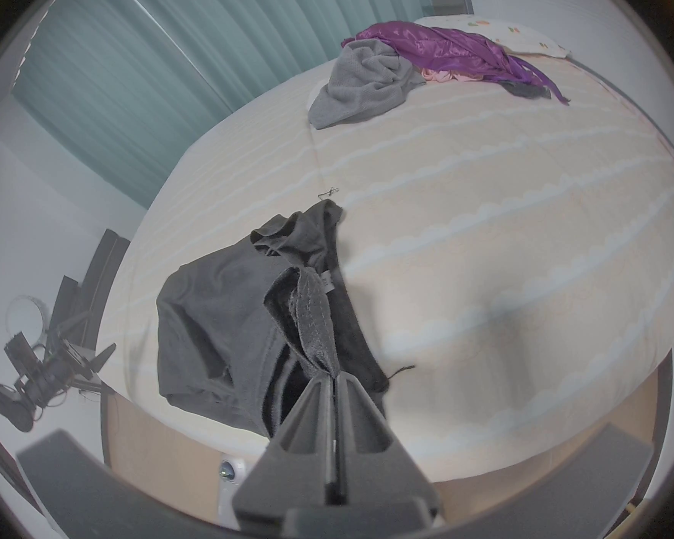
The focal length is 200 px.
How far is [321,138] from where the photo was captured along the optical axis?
30.2 centimetres

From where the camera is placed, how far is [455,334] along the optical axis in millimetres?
125

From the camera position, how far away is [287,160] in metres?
0.307

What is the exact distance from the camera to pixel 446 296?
0.453ft

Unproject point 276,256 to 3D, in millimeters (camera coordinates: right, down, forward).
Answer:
(-58, -12, 187)

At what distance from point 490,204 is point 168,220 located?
71.2 cm

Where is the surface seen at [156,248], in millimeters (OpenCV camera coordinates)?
(-493, -62, 418)

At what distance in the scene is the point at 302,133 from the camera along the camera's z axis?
33.4 cm

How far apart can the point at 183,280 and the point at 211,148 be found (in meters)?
0.740

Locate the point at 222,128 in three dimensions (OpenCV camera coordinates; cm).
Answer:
(-58.5, -74.1, 80.4)

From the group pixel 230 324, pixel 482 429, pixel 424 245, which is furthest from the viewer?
pixel 230 324

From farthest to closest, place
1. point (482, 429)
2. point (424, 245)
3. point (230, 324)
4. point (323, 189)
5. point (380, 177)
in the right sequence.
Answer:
point (323, 189) > point (380, 177) > point (230, 324) > point (424, 245) > point (482, 429)

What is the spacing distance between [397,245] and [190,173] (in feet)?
2.680

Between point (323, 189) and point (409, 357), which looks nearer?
point (409, 357)

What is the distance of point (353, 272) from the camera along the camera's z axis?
6.89 inches

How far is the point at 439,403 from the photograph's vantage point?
0.109 meters

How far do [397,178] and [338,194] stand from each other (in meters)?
0.068

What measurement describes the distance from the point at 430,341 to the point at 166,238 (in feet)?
1.922

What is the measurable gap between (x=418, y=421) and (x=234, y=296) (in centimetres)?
20.0

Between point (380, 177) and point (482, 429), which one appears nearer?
point (482, 429)

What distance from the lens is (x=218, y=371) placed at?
160 millimetres

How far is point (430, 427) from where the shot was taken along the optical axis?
0.104 m
